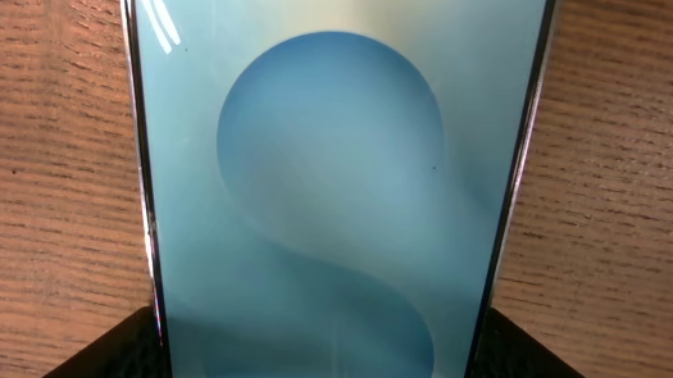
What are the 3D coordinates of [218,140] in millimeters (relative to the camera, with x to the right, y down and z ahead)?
(-20, -8, 71)

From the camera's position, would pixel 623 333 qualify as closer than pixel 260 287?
No

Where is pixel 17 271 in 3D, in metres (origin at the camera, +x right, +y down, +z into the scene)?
(-0.072, 0.018, 0.090)

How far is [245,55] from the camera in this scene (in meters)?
0.067

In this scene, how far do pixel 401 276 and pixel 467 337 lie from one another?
20 mm

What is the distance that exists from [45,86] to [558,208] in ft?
0.349

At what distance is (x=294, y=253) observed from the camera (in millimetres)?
77

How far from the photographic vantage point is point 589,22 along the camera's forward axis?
3.02 inches

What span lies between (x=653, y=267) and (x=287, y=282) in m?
0.082

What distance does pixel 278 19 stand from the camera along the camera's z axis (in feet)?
0.213

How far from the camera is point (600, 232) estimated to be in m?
0.092

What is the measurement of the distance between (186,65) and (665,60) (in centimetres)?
8.8

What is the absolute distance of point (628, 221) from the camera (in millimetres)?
92

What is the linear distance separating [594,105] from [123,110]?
0.092 metres

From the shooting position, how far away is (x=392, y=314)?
0.084 metres

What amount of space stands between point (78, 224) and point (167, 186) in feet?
0.096

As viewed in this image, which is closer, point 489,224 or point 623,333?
point 489,224

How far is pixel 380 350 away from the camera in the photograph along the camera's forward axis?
0.086 m

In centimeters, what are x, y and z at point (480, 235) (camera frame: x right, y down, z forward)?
(2.8, 0.9, 8.1)

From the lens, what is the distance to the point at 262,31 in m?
0.066

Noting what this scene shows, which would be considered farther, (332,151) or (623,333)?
(623,333)
